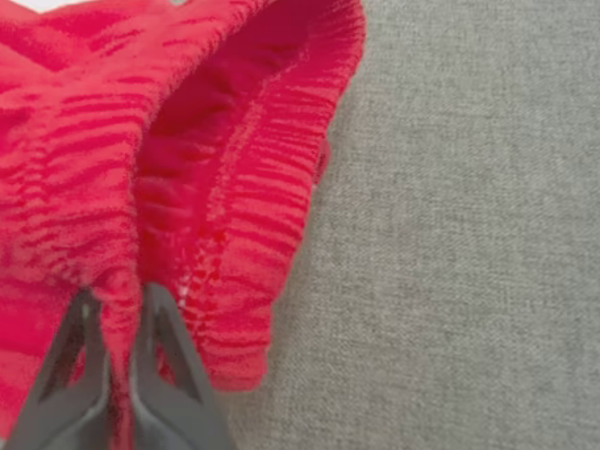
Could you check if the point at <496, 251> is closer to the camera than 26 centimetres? yes
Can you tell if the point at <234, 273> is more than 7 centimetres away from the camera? yes
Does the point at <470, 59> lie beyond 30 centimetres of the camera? no
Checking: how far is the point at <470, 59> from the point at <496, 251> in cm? 6.3 centimetres
